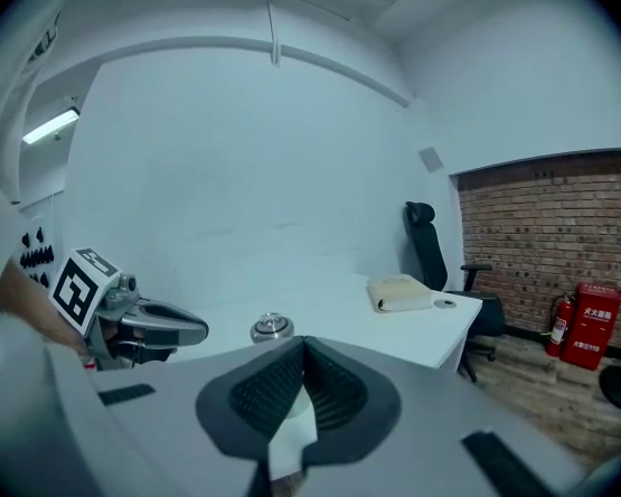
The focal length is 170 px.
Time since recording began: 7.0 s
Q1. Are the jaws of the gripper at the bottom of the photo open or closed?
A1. Closed, or nearly so

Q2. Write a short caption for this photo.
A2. A gripper's view of a white table in a room with a brick wall and an office chair.

Q3. Could you check if the spot at column 432, row 160 is closer to the camera than 200cm? Reply YES or NO.
A3. YES

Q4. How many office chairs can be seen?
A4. One

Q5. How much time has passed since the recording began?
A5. 7.0 s

Q6. Find the depth of the point near column 271, row 327. No need to be exact.
A6. approx. 18cm

Q7. Between the spot at column 392, row 341 and the spot at column 237, row 178, which is nearer the lens?
A7. the spot at column 392, row 341

Q8. Please determine whether the spot at column 382, row 119 is closer to the camera than the spot at column 259, row 329. Reply YES or NO.
A8. NO

